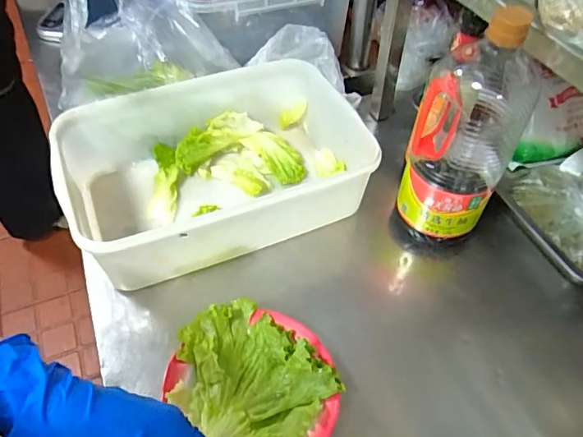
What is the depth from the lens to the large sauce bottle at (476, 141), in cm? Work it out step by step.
Opposite edges: (525, 8), (413, 241)
Real size across the line of sight ≈ 29.5 cm
Size in the image = sqrt((525 - 413)^2 + (241 - 8)^2) = 259 px
Focal length ≈ 480 px
Distance from the camera = focal length * real size / size in the image = 480 * 29.5 / 259 = 54.7 cm
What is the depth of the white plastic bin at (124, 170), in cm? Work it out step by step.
Opposite edges: (63, 212), (361, 118)
Real size across the line of sight ≈ 41.0 cm
Size in the image = sqrt((361 - 63)^2 + (212 - 118)^2) = 312 px
Distance from the camera = focal length * real size / size in the image = 480 * 41.0 / 312 = 63.1 cm
